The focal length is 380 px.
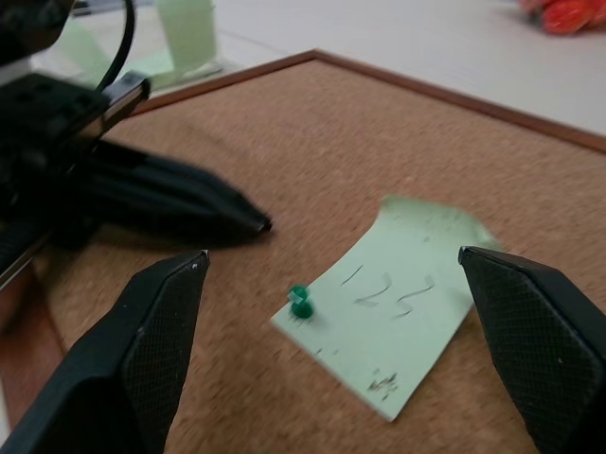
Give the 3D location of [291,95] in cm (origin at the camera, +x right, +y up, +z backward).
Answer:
(-0.4, 9.9, -27.6)

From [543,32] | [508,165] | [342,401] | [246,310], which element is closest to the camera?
[342,401]

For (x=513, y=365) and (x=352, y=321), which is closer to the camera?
(x=513, y=365)

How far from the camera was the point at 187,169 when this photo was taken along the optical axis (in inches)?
5.76

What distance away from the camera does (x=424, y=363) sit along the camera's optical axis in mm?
109

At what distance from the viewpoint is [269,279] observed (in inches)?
5.50

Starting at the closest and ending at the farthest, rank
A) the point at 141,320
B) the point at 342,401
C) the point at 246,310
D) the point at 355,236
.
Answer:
the point at 141,320
the point at 342,401
the point at 246,310
the point at 355,236

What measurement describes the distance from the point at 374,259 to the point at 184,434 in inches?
3.42

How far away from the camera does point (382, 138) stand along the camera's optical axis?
0.218 metres

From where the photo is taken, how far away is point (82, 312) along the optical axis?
0.131m

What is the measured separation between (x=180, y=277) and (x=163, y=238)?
8.4 cm

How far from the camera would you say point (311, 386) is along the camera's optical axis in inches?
4.24

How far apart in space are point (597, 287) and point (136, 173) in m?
0.171

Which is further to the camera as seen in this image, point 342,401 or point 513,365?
point 342,401

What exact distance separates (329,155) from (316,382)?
0.130 meters

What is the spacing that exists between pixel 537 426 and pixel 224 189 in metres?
0.121

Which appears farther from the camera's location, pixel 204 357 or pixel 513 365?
pixel 204 357

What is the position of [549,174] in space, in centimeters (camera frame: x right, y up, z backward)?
(12.6, 2.7, -18.4)

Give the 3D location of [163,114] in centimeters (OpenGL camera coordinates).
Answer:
(-9.3, 7.9, -25.8)

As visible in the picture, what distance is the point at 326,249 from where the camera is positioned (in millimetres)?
151

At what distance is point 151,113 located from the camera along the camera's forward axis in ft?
0.858

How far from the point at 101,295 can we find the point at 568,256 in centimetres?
17.7

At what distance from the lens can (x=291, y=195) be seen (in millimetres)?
179
